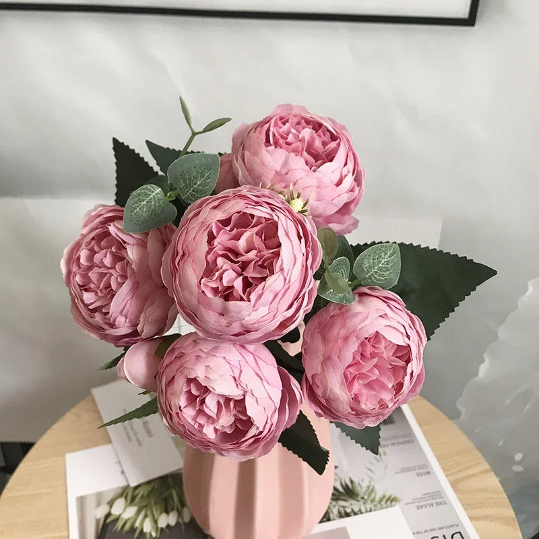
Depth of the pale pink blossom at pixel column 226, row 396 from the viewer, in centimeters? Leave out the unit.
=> 48.8
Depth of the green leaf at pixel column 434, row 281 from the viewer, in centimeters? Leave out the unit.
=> 55.3
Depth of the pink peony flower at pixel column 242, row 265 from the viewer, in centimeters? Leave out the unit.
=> 45.8
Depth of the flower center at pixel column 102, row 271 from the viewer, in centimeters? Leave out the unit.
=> 50.0
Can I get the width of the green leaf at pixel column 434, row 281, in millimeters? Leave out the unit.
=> 55
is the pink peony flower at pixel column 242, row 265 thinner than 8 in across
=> yes
